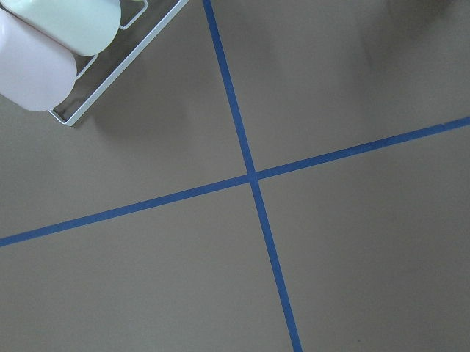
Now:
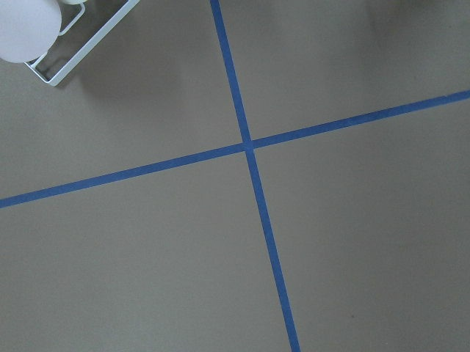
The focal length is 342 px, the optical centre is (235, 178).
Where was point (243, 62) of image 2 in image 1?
[246, 98]
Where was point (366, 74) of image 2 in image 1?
[364, 106]
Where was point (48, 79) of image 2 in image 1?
[65, 120]
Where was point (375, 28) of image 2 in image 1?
[371, 61]
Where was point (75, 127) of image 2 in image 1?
[90, 163]
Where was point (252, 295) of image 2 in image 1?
[260, 321]
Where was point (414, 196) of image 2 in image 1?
[416, 222]
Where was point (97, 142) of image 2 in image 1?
[110, 177]
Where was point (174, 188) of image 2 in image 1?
[183, 219]
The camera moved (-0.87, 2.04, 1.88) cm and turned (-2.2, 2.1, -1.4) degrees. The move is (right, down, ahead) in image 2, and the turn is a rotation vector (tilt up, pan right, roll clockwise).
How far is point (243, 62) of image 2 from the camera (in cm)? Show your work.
Same point in image 1: (246, 98)
Lens distortion: small
Without the rotation = (246, 98) rotated by (2.2, -2.1, 1.4) degrees = (236, 84)
Shift in y = 84 − 62 = 22 px
Pixels from centre = 84 − 178 = -94 px
Depth = (focal length × move down − pixels from centre × move ahead) / shift = (342 × 2.04 − (-94) × 1.88) / 22 = (697.68 − (-176.72)) / 22 = 874.4 / 22 = 39.7 cm
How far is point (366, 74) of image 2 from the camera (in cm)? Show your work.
Same point in image 1: (364, 106)
Lens distortion: small
Without the rotation = (364, 106) rotated by (2.2, -2.1, 1.4) degrees = (353, 96)
Shift in y = 96 − 74 = 22 px
Pixels from centre = 96 − 178 = -82 px
Depth = (focal length × move down − pixels from centre × move ahead) / shift = (342 × 2.04 − (-82) × 1.88) / 22 = (697.68 − (-154.16)) / 22 = 851.84 / 22 = 38.7 cm
